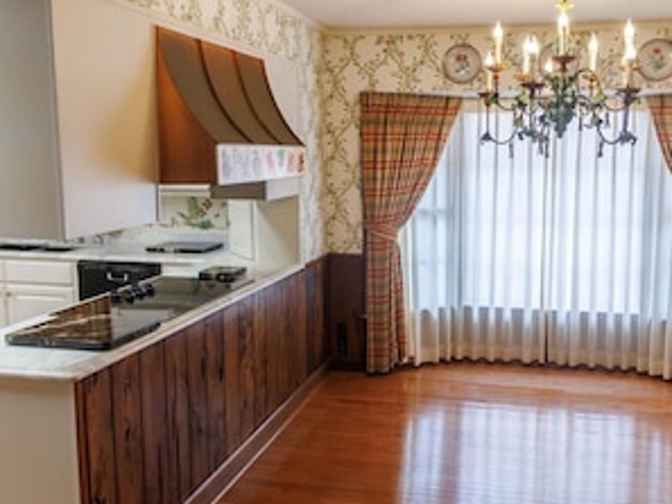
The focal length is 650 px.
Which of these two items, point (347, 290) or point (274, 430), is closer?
point (274, 430)

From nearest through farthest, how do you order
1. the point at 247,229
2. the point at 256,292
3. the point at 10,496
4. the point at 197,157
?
the point at 10,496
the point at 197,157
the point at 256,292
the point at 247,229

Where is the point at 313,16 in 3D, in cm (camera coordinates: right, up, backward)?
(-13, 159, -444)

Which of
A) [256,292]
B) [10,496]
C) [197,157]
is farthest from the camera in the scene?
[256,292]

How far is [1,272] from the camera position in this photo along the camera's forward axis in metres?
4.64

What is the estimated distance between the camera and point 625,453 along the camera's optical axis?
3561 mm

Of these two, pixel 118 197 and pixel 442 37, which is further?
pixel 442 37

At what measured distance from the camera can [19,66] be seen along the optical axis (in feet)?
7.84

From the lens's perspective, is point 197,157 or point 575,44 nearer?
point 197,157

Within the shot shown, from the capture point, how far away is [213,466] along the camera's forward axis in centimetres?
330

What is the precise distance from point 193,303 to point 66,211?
945 mm

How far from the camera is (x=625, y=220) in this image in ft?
15.2

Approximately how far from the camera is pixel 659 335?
15.3 feet

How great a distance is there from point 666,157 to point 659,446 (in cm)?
197

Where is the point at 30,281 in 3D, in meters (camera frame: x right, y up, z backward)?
(-2.01, -0.19, -4.61)

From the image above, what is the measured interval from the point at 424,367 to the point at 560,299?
46.4 inches

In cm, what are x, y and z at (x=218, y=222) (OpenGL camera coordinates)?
(-85, 22, -500)

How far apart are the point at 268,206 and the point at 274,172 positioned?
109cm

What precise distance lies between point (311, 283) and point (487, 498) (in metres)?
2.08

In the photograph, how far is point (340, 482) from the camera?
11.2 feet

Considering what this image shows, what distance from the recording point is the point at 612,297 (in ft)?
15.6

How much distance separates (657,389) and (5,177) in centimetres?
422

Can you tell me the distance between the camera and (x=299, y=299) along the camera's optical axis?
14.9ft
